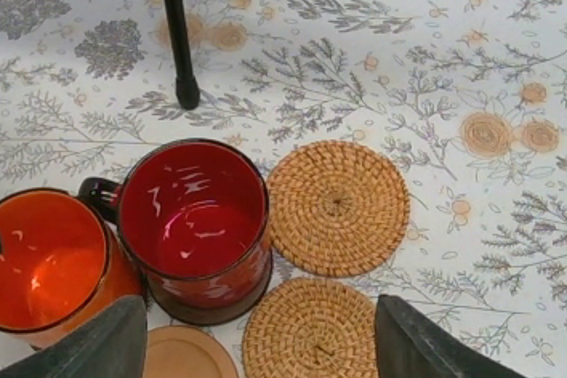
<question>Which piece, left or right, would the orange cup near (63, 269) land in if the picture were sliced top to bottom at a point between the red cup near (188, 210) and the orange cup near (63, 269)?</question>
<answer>left</answer>
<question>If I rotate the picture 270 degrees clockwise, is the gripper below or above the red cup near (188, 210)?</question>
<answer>above</answer>
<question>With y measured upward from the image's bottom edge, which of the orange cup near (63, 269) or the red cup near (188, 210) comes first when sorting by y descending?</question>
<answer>the red cup</answer>
